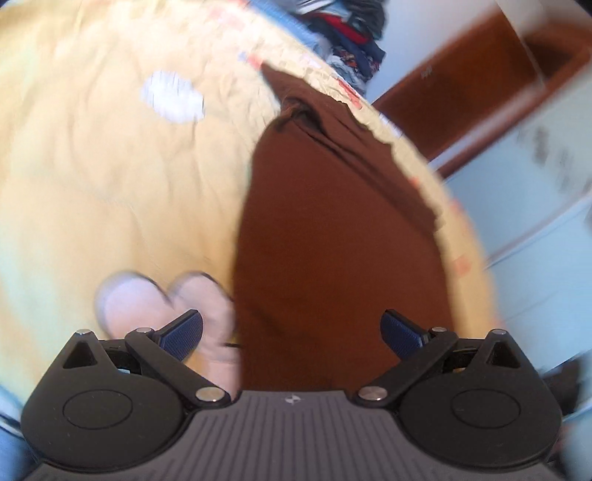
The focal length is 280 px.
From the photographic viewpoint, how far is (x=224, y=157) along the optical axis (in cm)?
22.4

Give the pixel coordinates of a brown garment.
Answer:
(333, 241)

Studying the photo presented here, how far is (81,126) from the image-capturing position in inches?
5.66

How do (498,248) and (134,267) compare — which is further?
(498,248)

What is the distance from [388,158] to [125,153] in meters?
0.459

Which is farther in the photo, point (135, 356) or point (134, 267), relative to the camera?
point (134, 267)

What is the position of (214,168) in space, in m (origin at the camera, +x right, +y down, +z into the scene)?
(-0.060, -0.066, 0.212)

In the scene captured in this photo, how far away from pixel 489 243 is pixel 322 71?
41.76 inches

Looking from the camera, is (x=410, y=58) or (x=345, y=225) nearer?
(x=345, y=225)

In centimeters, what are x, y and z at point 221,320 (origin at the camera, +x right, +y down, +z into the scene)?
(-4.1, 4.2, 16.3)

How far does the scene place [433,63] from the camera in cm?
183.8

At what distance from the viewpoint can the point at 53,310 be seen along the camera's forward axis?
99 mm

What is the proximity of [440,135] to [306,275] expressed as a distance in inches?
114.90

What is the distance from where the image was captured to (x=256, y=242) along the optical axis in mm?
208

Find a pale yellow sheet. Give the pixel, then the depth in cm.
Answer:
(110, 166), 15.0 cm

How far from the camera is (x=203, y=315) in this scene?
0.156m

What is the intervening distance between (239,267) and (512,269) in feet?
3.885

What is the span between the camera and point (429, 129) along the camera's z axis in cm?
236.7

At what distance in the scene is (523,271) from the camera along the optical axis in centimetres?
83.3
